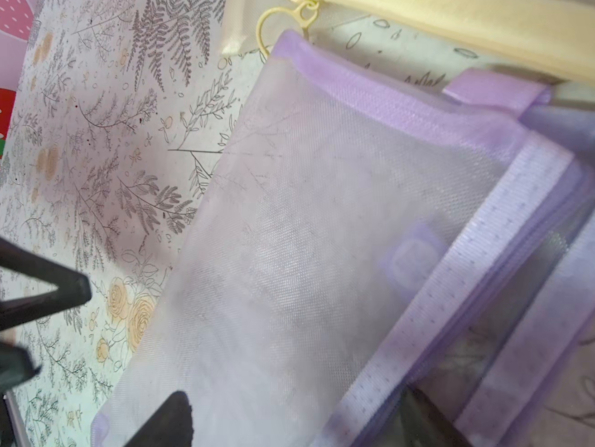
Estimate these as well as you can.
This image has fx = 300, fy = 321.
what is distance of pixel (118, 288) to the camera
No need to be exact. It's 9 inches away.
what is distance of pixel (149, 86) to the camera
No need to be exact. It's 9 inches away.
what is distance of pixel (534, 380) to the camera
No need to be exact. It's 3 inches away.
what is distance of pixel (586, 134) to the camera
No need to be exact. It's 3 inches away.
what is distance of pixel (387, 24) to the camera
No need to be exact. It's 5 inches away.
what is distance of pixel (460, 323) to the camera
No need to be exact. It's 3 inches away.
